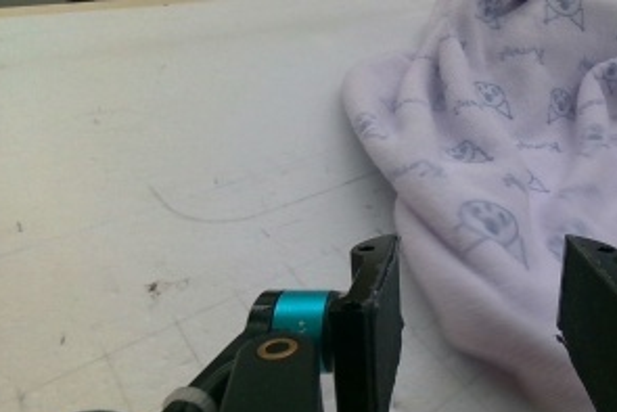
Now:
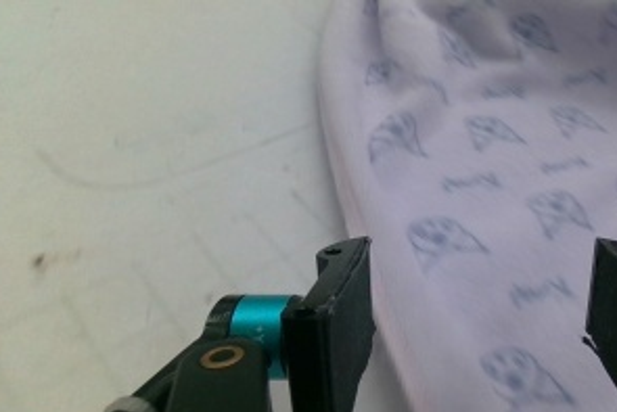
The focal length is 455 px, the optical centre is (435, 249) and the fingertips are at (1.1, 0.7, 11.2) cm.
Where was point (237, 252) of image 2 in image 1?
[328, 283]
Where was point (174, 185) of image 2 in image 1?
[268, 220]
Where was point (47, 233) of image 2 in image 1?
[159, 262]
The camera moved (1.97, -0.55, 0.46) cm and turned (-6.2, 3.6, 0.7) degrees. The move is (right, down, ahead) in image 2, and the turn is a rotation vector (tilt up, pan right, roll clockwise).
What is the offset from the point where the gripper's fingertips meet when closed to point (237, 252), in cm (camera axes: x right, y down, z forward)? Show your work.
Same point in image 1: (328, 283)
Lens distortion: small
Corrected for the turn = (328, 283) rotated by (6.2, -3.6, -0.7) degrees = (298, 235)
Parallax in x = 298 - 237 = 61 px
Pixels from centre = 298 - 435 = -137 px
Depth = (focal length × move right - pixels from centre × move ahead) / parallax = (455 × 1.97 - (-137) × 0.46) / 61 = (896.35 - (-63.02)) / 61 = 959.37 / 61 = 15.7 cm
Right of the camera = (x - centre x) × depth / focal length = (237 - 435) × 15.7 / 455 = -6.8 cm
Down from the camera = (y - centre y) × depth / focal length = (252 - 249) × 15.7 / 455 = 0.1 cm
Offset = (right, down, depth) - fingertips = (-6.8, 0.1, 15.7) - (1.1, 0.7, 11.2) = (-7.9, -0.6, 4.5) cm
Between the fingers? no
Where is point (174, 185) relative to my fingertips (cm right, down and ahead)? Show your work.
Same point in image 1: (268, 220)
Lens distortion: small
Corrected for the turn = (268, 220) rotated by (6.2, -3.6, -0.7) degrees = (232, 171)
Parallax in x = 232 - 174 = 58 px
Pixels from centre = 232 - 435 = -203 px
Depth = (focal length × move right - pixels from centre × move ahead) / parallax = (455 × 1.97 - (-203) × 0.46) / 58 = (896.35 - (-93.38)) / 58 = 989.73 / 58 = 17.1 cm
Right of the camera = (x - centre x) × depth / focal length = (174 - 435) × 17.1 / 455 = -9.8 cm
Down from the camera = (y - centre y) × depth / focal length = (185 - 249) × 17.1 / 455 = -2.4 cm
Offset = (right, down, depth) - fingertips = (-9.8, -2.4, 17.1) - (1.1, 0.7, 11.2) = (-10.9, -3.1, 5.9) cm
Between the fingers? no
